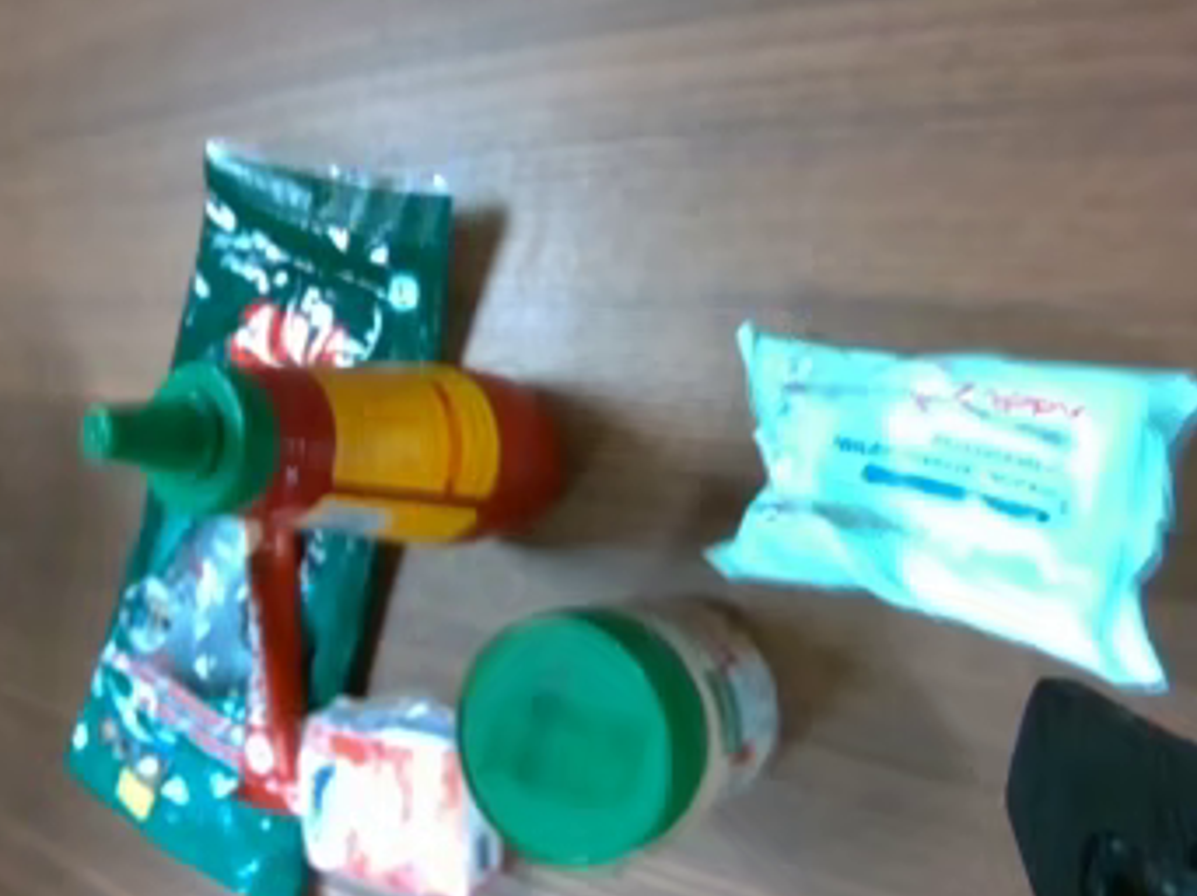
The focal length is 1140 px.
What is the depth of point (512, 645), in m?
0.310
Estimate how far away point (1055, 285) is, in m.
0.321
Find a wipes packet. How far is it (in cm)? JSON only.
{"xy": [971, 498], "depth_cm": 30.3}
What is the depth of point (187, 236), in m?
0.533
